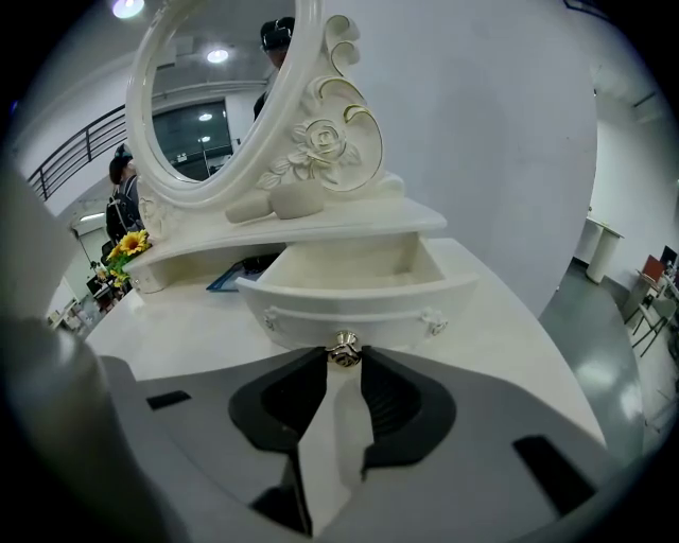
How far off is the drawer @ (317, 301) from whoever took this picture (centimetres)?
Estimated at 10.1 centimetres.
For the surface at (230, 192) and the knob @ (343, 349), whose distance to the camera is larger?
The surface at (230, 192).
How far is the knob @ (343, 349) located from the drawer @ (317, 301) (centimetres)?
Close to 3.7 centimetres.
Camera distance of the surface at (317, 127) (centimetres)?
The camera is 18.5 centimetres from the surface at (317, 127).
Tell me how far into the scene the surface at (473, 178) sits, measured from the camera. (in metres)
Close to 0.283 metres.
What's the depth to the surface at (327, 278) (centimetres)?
Depth: 19.6 centimetres.
